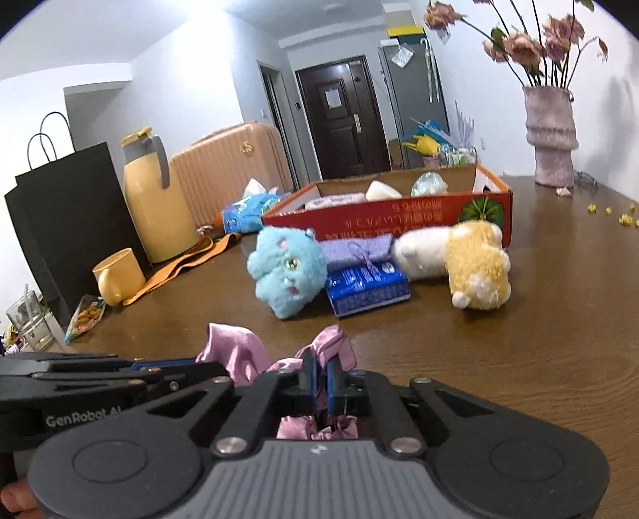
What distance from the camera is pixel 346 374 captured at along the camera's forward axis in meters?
0.11

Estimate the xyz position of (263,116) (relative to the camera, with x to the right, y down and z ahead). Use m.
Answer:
(-0.660, -1.989, 2.992)

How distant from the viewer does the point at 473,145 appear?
71.91 inches

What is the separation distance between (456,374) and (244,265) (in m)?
0.36

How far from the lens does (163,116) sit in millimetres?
2604

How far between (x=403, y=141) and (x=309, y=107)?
93.83 inches

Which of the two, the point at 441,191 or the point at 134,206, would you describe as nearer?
the point at 441,191

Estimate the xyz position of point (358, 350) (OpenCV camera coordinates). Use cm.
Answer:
(3.0, 5.0, 23.6)

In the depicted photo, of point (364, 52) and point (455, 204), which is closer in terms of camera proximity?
point (455, 204)

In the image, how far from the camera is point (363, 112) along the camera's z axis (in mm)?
4146

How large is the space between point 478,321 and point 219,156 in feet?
2.21

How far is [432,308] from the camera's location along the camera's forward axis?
0.849 feet

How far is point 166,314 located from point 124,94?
3.95 meters

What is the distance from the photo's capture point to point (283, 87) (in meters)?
3.60

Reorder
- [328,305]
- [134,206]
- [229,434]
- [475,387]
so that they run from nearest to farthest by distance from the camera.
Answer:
[229,434], [475,387], [328,305], [134,206]

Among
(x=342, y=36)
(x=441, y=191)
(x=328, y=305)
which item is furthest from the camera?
(x=342, y=36)

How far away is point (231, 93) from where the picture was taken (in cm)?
238.8

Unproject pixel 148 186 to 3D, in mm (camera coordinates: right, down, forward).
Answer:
(-374, -221, 540)

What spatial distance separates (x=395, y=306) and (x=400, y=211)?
123 millimetres

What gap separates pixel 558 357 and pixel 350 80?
5.04 meters

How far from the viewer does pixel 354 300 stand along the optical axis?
0.890ft

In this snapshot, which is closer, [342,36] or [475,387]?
[475,387]

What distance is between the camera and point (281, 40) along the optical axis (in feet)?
11.36
